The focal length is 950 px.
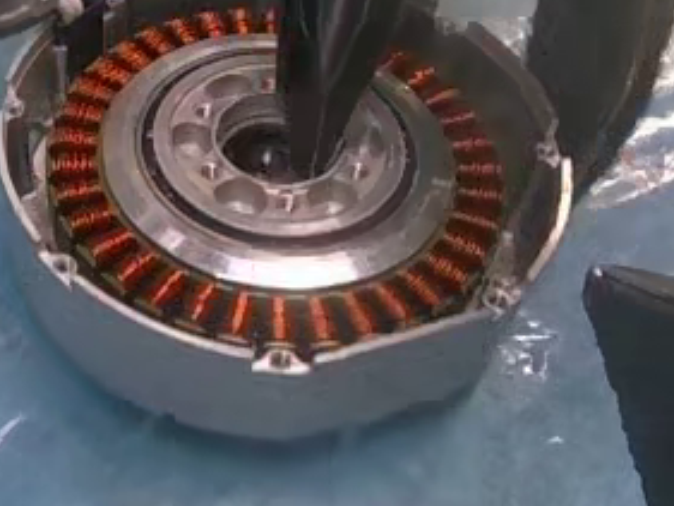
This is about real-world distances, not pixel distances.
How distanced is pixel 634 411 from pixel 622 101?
8.5cm

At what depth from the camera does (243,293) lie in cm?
14.0

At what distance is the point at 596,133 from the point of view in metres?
0.17

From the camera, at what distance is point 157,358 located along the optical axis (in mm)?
133

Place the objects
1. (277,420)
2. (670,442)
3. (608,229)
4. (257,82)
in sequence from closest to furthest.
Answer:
(670,442) < (277,420) < (257,82) < (608,229)

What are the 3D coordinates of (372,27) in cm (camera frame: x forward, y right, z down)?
(14.7, 0.5, -3.5)

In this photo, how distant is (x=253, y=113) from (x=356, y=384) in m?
0.05

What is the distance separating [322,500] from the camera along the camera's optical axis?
0.15 m

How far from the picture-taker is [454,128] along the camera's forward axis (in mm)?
169

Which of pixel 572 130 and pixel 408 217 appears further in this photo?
pixel 572 130

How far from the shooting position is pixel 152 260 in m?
0.14

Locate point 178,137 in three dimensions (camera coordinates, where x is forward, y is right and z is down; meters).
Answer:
(0.157, -0.026, -0.019)

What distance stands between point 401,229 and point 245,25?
56 millimetres

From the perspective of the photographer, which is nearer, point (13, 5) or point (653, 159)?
point (13, 5)

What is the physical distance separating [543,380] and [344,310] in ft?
0.15

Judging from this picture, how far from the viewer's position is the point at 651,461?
9.8 cm

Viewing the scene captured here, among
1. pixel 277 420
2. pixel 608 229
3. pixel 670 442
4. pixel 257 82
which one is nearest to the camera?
pixel 670 442

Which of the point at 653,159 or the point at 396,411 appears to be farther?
the point at 653,159

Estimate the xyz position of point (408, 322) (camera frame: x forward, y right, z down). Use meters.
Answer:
(0.143, 0.010, 0.010)

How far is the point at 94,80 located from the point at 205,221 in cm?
3.9

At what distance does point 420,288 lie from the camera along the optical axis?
0.15 m

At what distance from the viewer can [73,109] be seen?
15.9 cm

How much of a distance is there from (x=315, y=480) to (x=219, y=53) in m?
0.08
